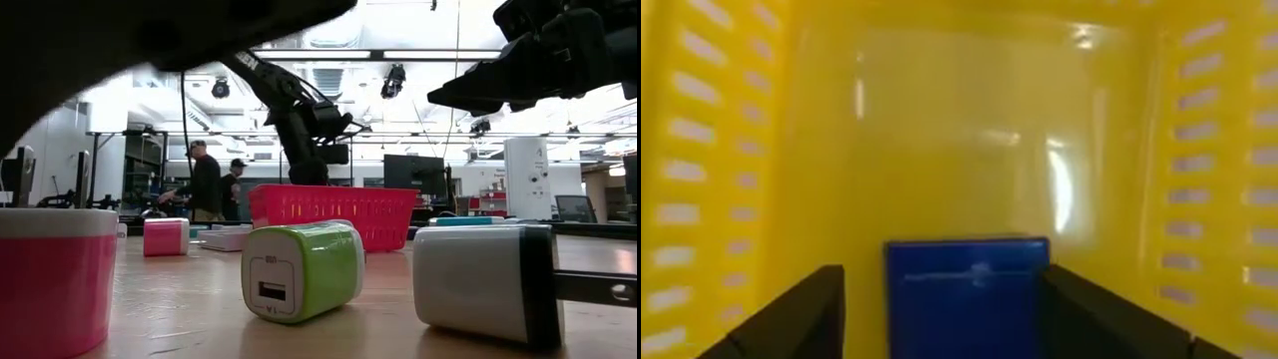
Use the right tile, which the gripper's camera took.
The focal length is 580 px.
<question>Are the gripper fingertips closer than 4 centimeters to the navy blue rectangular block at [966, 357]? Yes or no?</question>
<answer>Yes.</answer>
